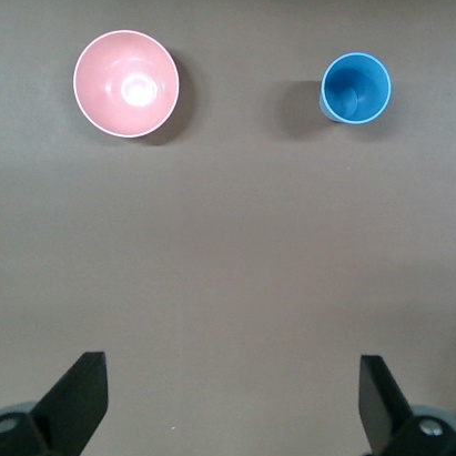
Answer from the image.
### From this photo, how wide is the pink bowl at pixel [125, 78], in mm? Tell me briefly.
Looks like 132 millimeters.

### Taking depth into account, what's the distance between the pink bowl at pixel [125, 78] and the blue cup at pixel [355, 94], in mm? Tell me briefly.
It comes to 319 millimeters.

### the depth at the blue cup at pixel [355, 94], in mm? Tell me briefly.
607 millimeters, roughly.

